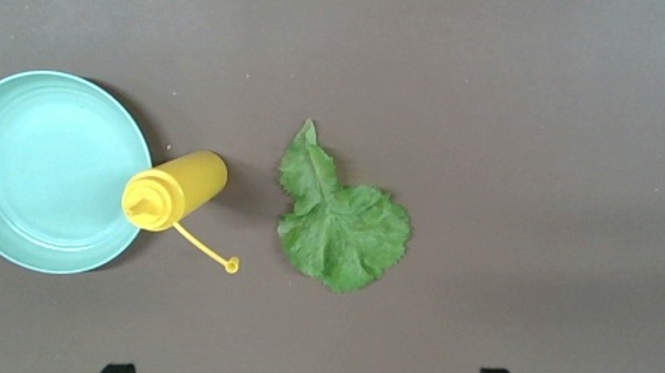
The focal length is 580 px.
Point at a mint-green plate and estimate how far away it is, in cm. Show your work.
Pixel: (48, 151)
Edges: (30, 268), (66, 74)
Span in pixels = √((66 − 30)² + (268 − 74)²) = 197 px
Physical span ≈ 19.7 cm
Depth = focal length × physical span ÷ span in pixels = 580 × 19.7 ÷ 197 = 58.0 cm
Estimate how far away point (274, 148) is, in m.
0.571
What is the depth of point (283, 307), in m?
0.598
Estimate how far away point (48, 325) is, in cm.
61.0
